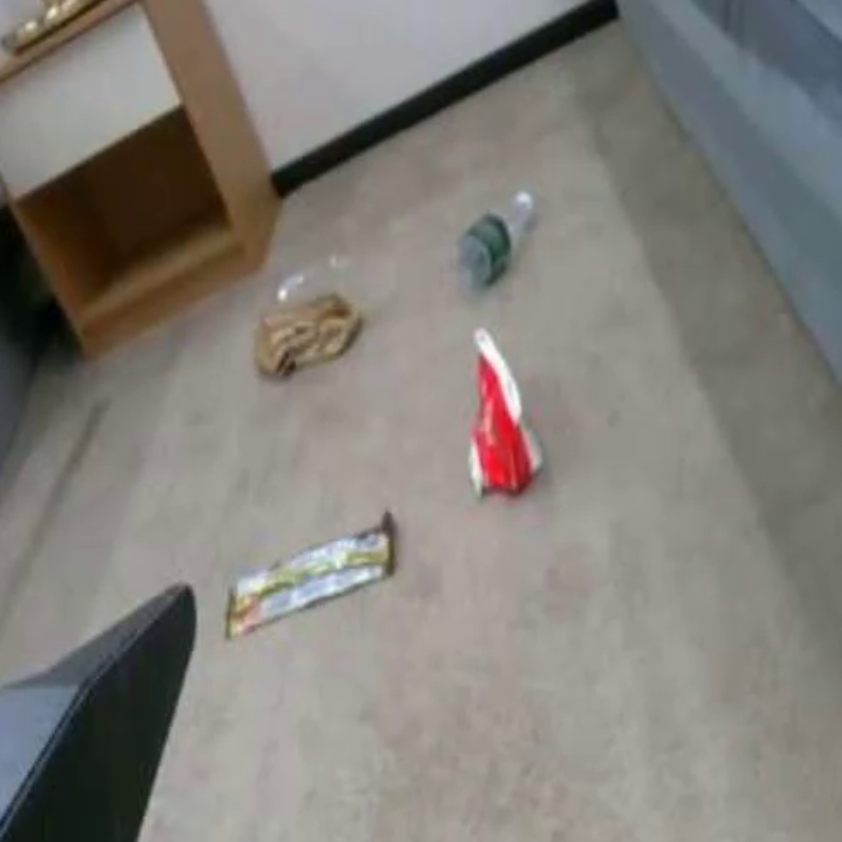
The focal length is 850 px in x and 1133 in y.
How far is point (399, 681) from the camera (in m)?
0.789
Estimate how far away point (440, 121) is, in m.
1.863
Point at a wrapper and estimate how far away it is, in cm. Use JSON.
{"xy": [311, 574], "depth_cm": 93.5}
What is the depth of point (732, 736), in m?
0.614
